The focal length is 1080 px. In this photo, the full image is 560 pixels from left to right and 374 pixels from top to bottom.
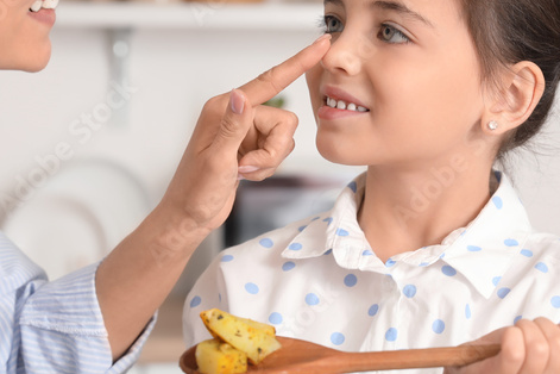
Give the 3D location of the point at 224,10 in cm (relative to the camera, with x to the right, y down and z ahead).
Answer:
(-11, -34, 212)

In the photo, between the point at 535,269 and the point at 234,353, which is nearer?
the point at 234,353

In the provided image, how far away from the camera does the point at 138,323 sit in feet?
3.48

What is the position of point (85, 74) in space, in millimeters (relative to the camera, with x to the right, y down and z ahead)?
(-416, -240, 2341)

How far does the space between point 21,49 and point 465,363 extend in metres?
0.46

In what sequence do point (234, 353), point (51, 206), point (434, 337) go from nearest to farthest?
point (234, 353) → point (434, 337) → point (51, 206)

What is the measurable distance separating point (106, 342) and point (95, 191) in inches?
48.5

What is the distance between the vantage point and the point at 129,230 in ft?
7.25

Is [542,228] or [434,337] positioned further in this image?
[542,228]

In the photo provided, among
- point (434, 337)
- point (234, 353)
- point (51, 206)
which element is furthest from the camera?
point (51, 206)

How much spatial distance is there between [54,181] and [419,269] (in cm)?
142

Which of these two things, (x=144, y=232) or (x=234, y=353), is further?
(x=144, y=232)

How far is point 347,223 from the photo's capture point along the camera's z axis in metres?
0.99

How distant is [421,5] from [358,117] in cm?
11

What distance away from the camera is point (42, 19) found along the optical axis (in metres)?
0.97

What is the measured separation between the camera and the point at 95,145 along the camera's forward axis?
2.36 m

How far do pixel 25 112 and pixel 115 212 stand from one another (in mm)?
305

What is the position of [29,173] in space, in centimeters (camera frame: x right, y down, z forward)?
(-53, -3, 233)

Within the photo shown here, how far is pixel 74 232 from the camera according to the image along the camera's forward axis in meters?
2.24

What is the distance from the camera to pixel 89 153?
236 centimetres

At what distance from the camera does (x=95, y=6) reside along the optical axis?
2.13 meters

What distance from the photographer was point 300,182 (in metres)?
2.25

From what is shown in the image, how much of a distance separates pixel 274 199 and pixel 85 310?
1214 millimetres
